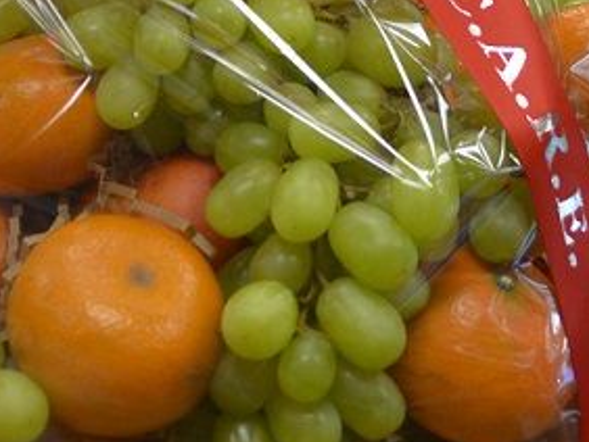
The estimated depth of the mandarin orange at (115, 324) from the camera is 90.1 cm.
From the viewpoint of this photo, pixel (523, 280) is 96.2 cm away.
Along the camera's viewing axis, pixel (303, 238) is 92.8 cm out.
